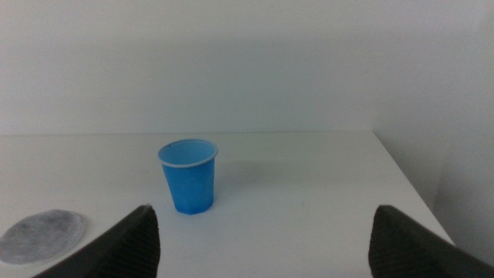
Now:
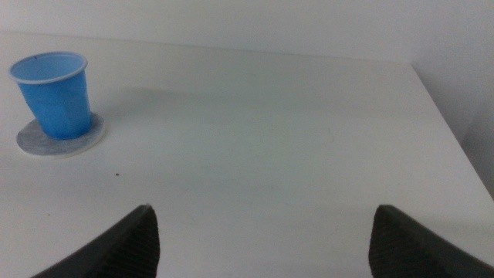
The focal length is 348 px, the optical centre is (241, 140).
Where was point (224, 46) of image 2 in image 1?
[200, 131]
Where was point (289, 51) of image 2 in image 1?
[260, 130]
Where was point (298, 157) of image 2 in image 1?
[275, 234]
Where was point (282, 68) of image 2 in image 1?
[256, 146]
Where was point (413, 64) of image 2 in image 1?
[374, 131]
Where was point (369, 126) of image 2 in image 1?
[340, 196]
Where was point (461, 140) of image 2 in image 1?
[433, 197]
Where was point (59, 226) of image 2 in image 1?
out of view
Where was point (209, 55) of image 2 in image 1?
hidden
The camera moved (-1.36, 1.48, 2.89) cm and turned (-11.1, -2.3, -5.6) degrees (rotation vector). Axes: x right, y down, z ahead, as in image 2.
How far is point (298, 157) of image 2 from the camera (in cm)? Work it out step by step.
In image 1: (275, 234)
Lens distortion: small
With the camera's turn undone = (275, 234) rotated by (11.1, 2.3, 5.6) degrees = (282, 168)
Shift in x = 282 - 298 = -16 px
Pixels from centre = 282 - 241 = 41 px
Depth = (focal length * move right - pixels from centre * move ahead) / shift = (348 * (-1.36) - 41 * 2.89) / (-16) = (-473.28 - 118.49) / (-16) = -591.77 / (-16) = 37.0 cm
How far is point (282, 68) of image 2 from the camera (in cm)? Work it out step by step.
In image 1: (256, 146)
Lens distortion: small
With the camera's turn undone = (256, 146) rotated by (11.1, 2.3, 5.6) degrees = (273, 80)
Shift in y = 80 - 68 = 12 px
Pixels from centre = 80 - 140 = -60 px
Depth = (focal length * move down - pixels from centre * move ahead) / shift = (348 * 1.48 - (-60) * 2.89) / 12 = (515.04 - (-173.4)) / 12 = 688.44 / 12 = 57.4 cm
